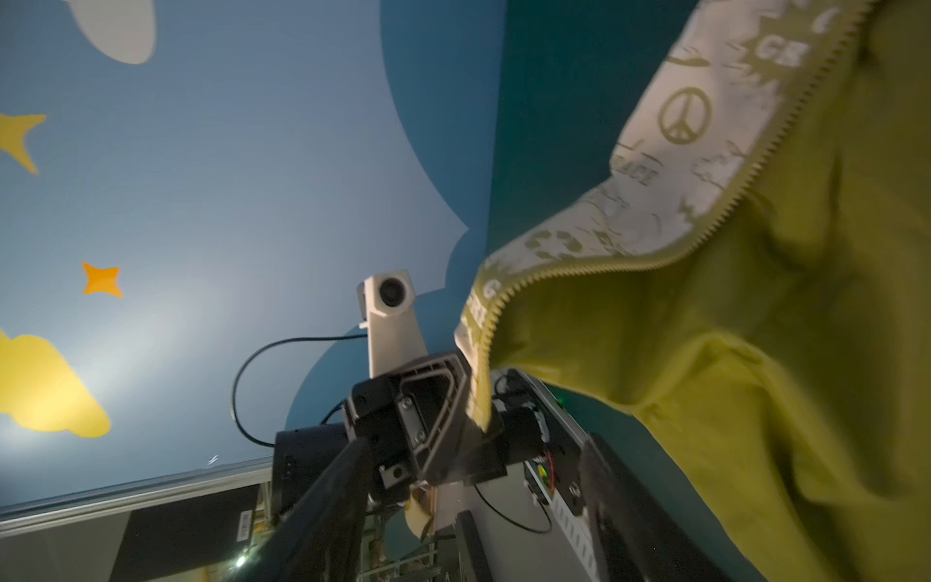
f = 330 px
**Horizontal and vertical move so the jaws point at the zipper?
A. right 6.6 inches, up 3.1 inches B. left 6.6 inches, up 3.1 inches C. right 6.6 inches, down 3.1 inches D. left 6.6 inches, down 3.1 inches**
A. right 6.6 inches, up 3.1 inches

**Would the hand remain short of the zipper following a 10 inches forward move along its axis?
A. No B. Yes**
A. No

